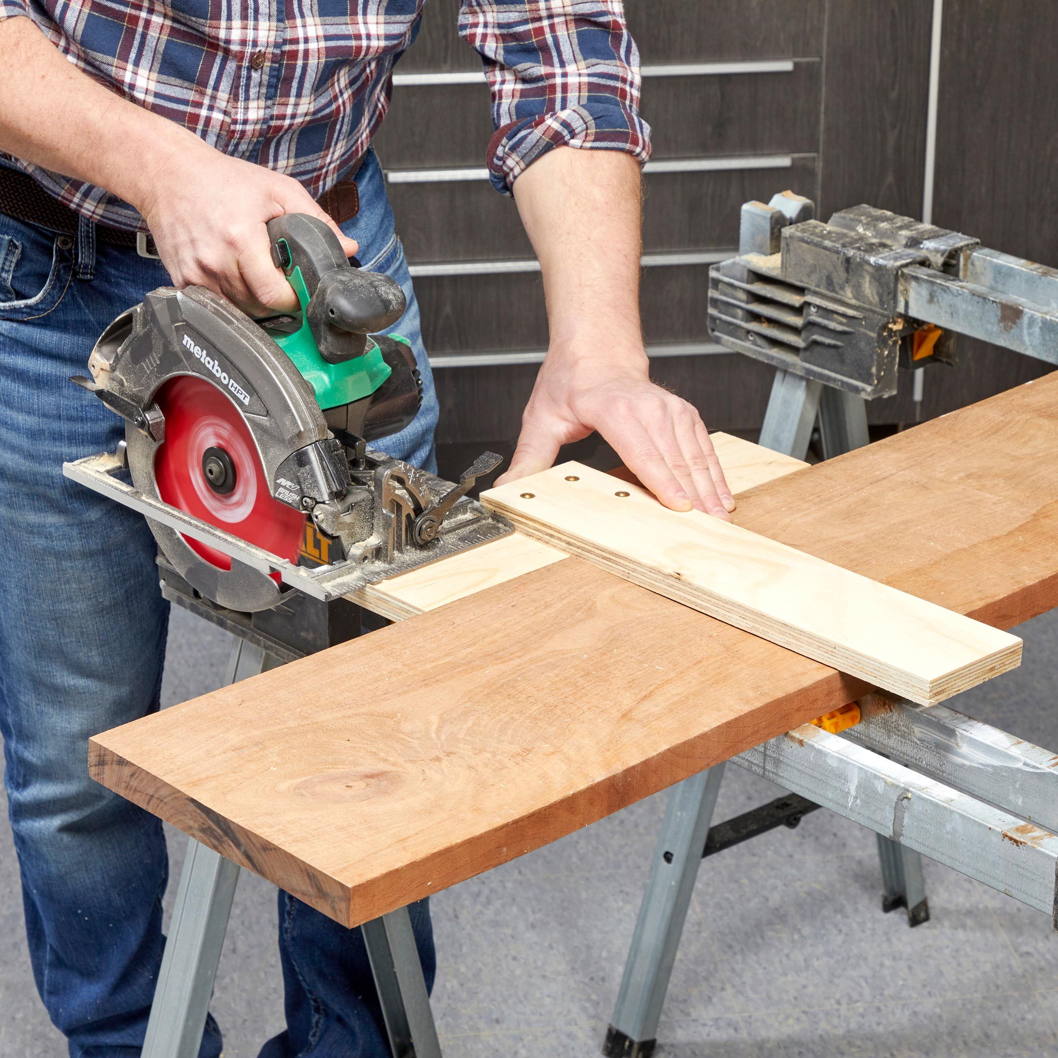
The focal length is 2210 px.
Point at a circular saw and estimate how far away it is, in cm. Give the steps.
Position in the image: (275, 433)
Opposite edges: (129, 309), (434, 560)
Span in the image = sqrt((434 - 129)^2 + (560 - 309)^2) = 395 px
Actual span: about 28.5 cm
Distance from the camera = focal length * actual span / span in the image = 2210 * 28.5 / 395 = 159.5 cm
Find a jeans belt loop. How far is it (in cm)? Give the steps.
Position in the image: (86, 249)
Opposite edges: (86, 217), (86, 278)
Span in the image = 278 - 217 = 61 px
Actual span: about 5.0 cm
Distance from the camera = focal length * actual span / span in the image = 2210 * 5.0 / 61 = 181.1 cm
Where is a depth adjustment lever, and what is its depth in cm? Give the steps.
Position in the image: (452, 497)
Opposite edges: (414, 540), (494, 452)
Span in the image = sqrt((494 - 414)^2 + (540 - 452)^2) = 119 px
Actual span: about 8.7 cm
Distance from the camera = focal length * actual span / span in the image = 2210 * 8.7 / 119 = 161.6 cm
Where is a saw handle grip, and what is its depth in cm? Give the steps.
Position in the image: (333, 287)
Opposite edges: (281, 217), (366, 347)
Span in the image = sqrt((366 - 281)^2 + (347 - 217)^2) = 155 px
Actual span: about 10.8 cm
Distance from the camera = focal length * actual span / span in the image = 2210 * 10.8 / 155 = 154.0 cm
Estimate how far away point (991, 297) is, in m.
2.040
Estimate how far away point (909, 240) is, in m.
2.133
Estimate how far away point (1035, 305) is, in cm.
204.3
